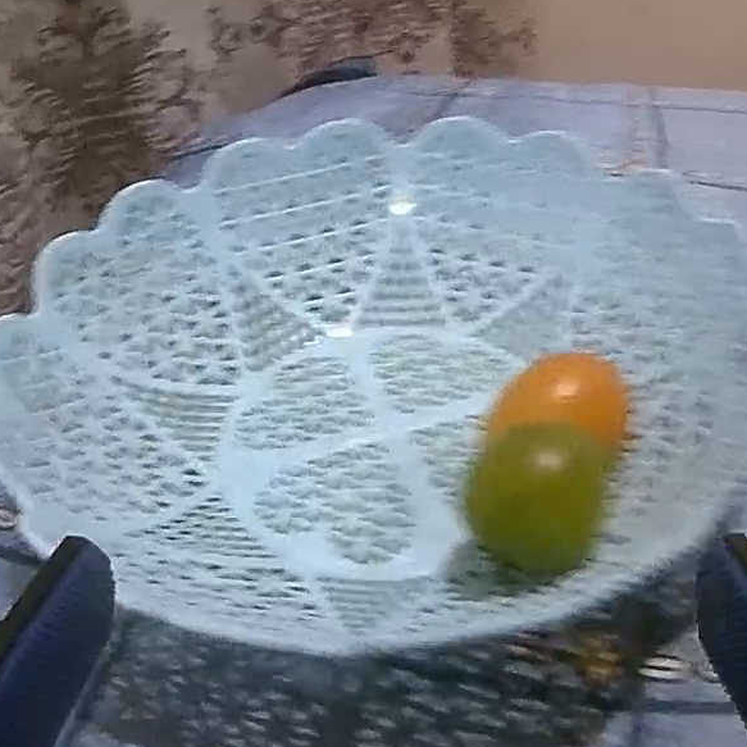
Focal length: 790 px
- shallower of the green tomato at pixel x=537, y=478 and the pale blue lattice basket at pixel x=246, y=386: the green tomato
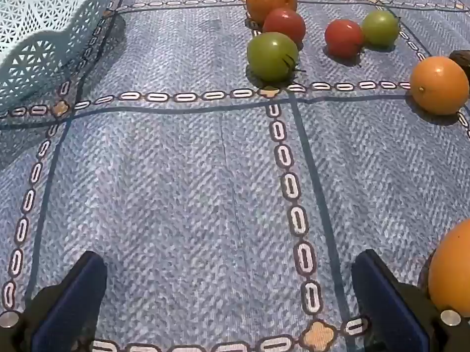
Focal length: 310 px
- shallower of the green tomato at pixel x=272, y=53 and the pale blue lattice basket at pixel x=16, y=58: the pale blue lattice basket
